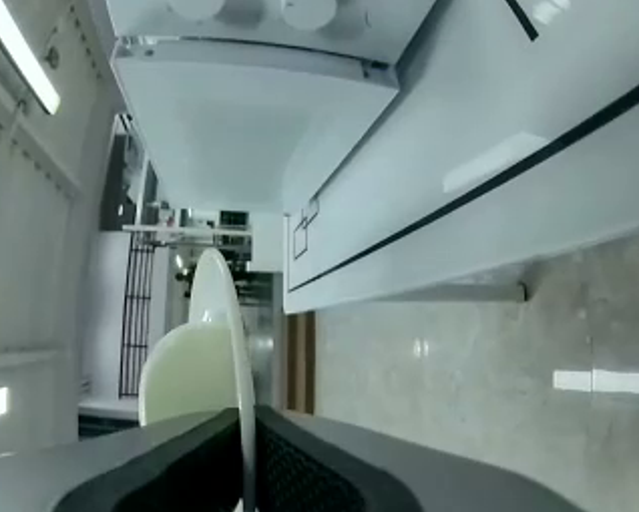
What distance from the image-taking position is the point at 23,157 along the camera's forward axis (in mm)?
1810

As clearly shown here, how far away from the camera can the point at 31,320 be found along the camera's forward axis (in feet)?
6.697

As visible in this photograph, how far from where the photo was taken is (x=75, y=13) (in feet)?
7.014

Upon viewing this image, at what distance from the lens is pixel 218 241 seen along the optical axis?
338.4cm

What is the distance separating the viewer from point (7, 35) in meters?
1.013

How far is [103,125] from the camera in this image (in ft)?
10.181

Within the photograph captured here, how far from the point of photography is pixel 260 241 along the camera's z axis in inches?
34.34

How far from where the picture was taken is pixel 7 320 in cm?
169.5
